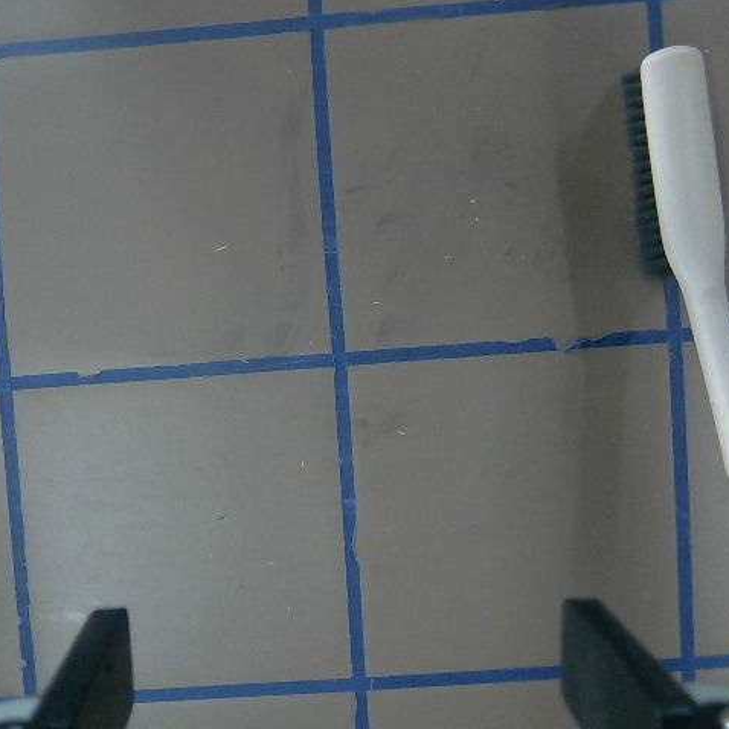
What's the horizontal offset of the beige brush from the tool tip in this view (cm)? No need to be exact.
right by 24
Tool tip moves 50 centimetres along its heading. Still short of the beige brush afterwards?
no
